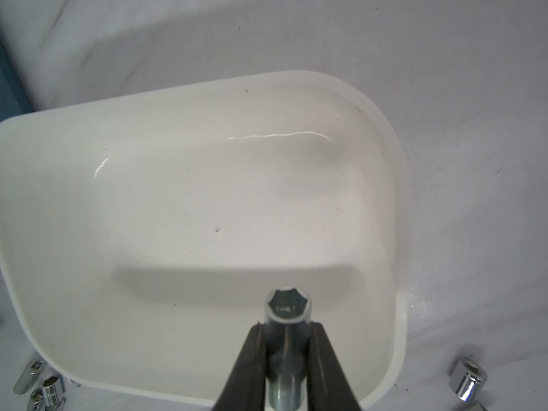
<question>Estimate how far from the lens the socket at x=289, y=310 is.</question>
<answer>83 millimeters</answer>
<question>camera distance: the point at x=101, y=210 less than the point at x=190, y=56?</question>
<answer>nope</answer>
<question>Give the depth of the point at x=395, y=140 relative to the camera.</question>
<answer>86 millimeters</answer>
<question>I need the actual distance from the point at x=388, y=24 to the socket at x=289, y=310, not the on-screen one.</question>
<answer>158 millimeters</answer>
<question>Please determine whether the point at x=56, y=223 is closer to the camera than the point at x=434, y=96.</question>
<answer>nope</answer>
